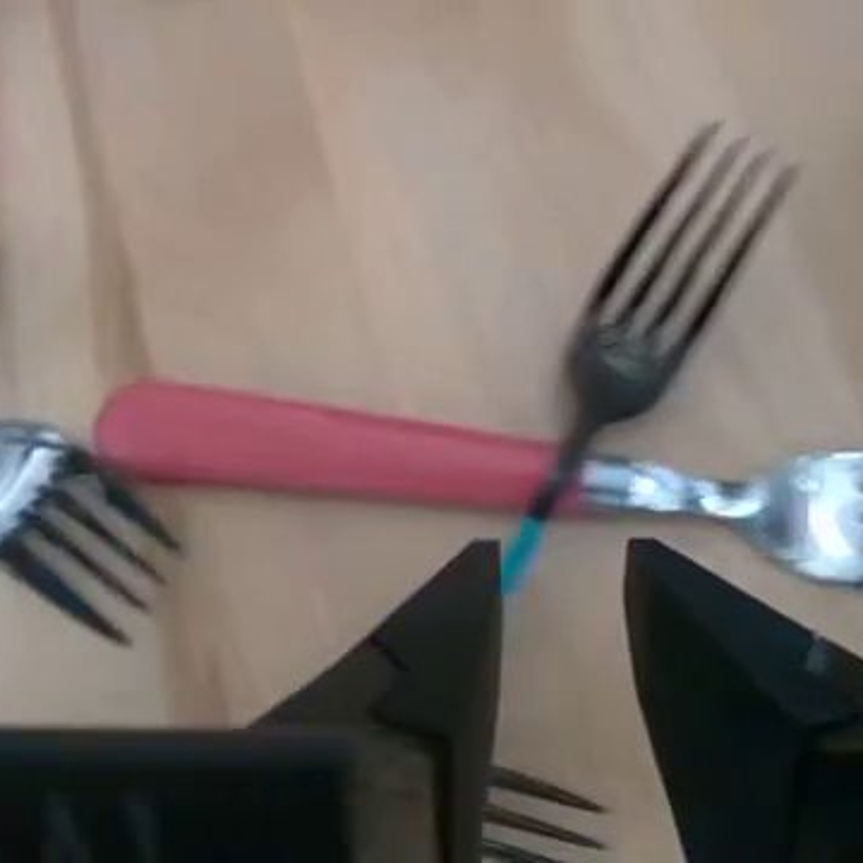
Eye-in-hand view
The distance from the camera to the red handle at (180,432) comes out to 5.9 inches.
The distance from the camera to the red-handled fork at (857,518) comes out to 5.8 inches.
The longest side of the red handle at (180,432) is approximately 3.4 inches.
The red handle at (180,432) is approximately 0.6 inches in width.
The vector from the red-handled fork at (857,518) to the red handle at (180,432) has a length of 5.1 inches.
